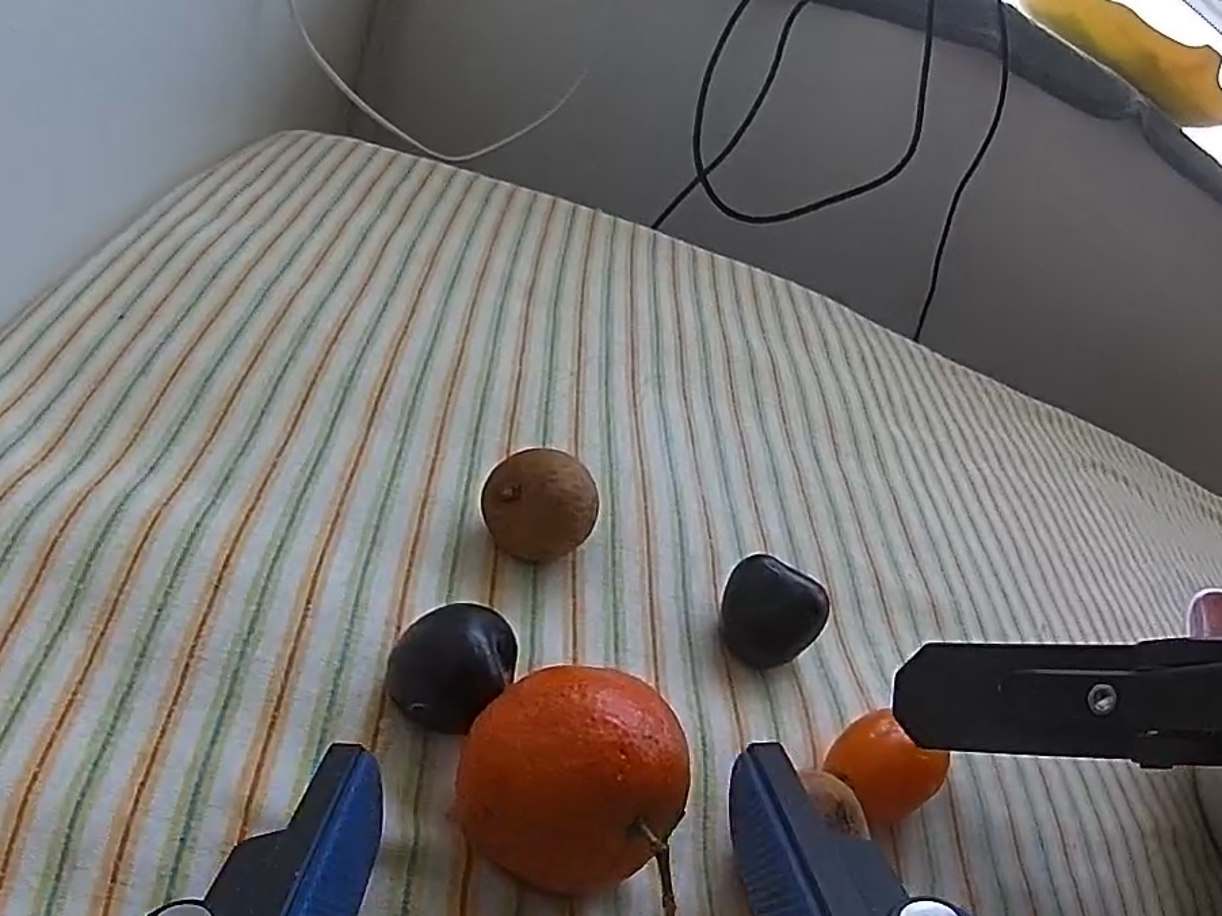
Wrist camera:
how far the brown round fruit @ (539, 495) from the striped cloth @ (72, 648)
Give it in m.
0.101
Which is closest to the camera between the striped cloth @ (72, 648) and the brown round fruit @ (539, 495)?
striped cloth
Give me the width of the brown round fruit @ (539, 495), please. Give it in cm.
2.5
